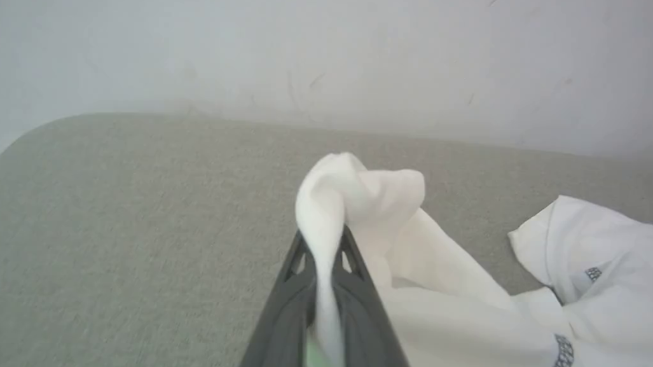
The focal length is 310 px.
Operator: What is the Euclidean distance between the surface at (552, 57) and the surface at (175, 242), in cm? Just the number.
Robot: 51
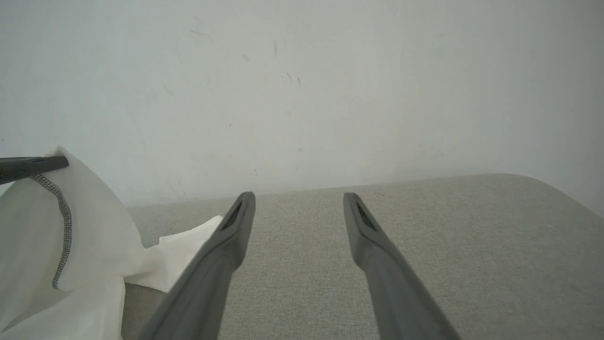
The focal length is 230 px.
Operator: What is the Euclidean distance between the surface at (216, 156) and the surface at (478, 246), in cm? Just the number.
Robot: 55
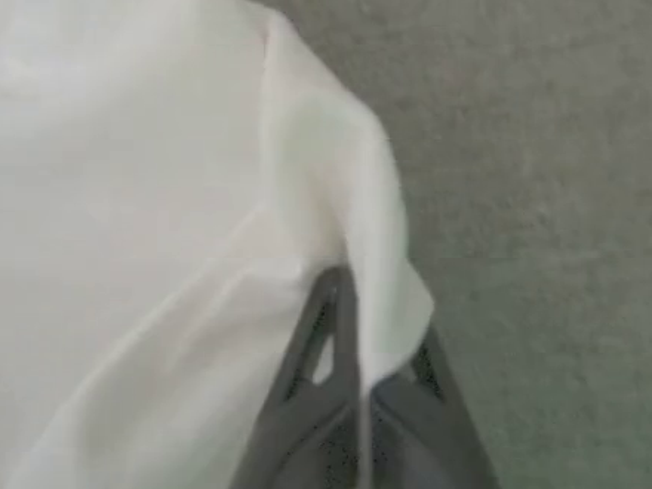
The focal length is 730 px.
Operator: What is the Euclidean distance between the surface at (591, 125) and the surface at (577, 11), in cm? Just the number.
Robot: 3
